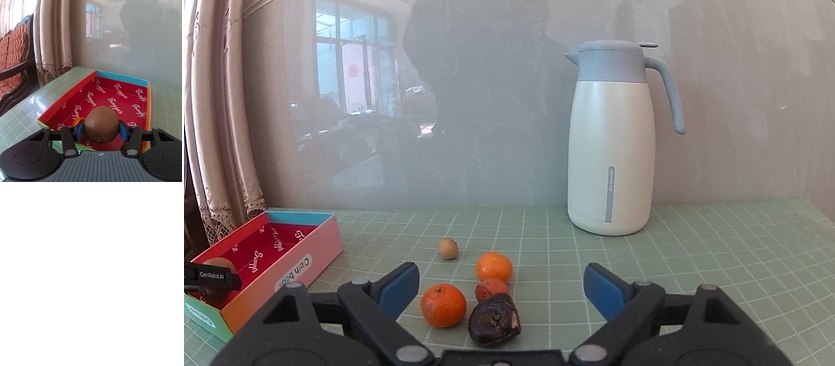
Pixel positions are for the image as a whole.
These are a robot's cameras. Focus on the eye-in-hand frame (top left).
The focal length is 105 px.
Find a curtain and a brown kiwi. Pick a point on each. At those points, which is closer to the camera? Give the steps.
Curtain: pixel (52, 42), depth ≈ 43.9 cm
Brown kiwi: pixel (101, 124), depth ≈ 11.6 cm
Compare the depths: 11.6 < 43.9
Closer to the camera: brown kiwi
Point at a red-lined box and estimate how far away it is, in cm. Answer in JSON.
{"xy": [121, 80], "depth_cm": 30.4}
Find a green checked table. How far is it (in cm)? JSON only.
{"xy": [24, 112], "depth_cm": 22.6}
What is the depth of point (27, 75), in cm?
51.9
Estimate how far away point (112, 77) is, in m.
0.310
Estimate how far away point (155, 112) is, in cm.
25.1
